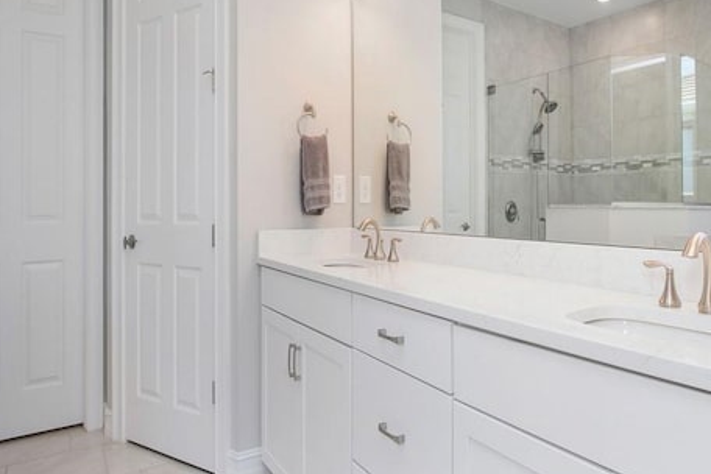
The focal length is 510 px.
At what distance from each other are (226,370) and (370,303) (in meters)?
0.99

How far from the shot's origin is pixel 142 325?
7.97ft

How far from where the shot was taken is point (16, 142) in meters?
2.51

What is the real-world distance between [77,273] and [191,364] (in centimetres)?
87

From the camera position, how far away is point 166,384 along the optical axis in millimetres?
2343

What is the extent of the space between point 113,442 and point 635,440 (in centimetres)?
244

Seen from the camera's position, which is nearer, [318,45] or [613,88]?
[613,88]

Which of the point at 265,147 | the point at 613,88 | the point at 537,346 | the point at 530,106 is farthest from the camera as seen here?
the point at 265,147

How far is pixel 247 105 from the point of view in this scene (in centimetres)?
201

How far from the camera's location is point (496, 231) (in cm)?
163

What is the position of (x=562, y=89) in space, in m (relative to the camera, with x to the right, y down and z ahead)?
(0.59, -0.42, 1.39)

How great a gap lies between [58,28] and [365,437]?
2413mm

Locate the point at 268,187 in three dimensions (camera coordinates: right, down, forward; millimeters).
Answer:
(-341, -200, 2083)

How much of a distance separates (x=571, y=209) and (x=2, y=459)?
2.55 m

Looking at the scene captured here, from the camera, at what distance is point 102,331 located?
8.78ft

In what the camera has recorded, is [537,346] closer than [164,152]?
Yes

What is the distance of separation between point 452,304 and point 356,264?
962 millimetres

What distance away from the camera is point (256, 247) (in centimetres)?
207

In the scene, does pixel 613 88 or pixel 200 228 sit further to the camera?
pixel 200 228

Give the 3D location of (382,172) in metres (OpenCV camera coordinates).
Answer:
(0.12, -0.28, 2.21)

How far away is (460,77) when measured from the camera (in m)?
1.80

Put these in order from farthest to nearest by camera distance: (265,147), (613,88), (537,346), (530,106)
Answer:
(265,147) → (530,106) → (613,88) → (537,346)

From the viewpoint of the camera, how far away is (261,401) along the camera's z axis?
6.89 feet
